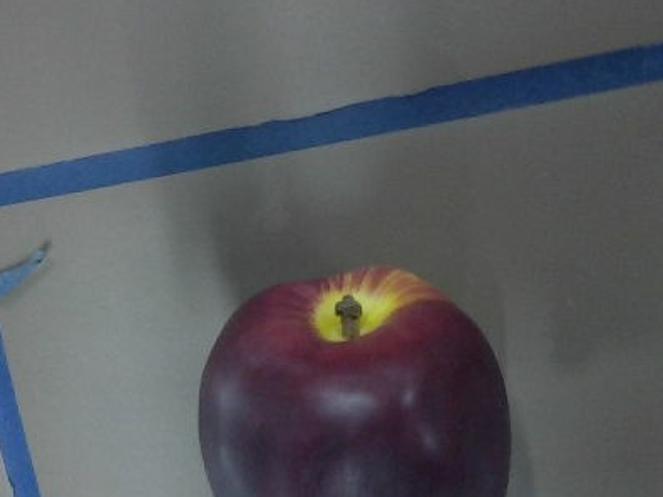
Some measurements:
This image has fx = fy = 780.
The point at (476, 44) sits 21.7 cm from the camera.
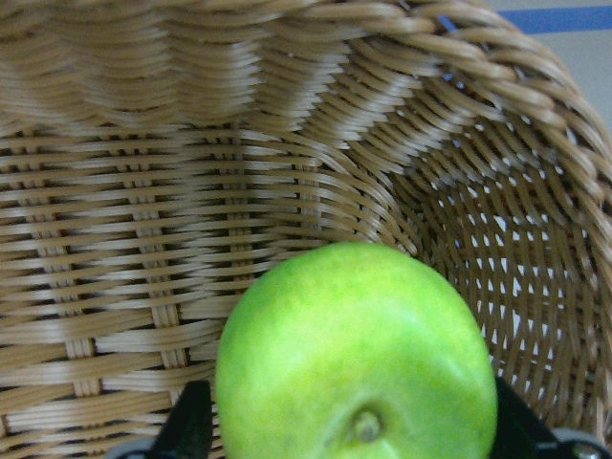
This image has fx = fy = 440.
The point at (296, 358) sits 11.2 cm from the camera.
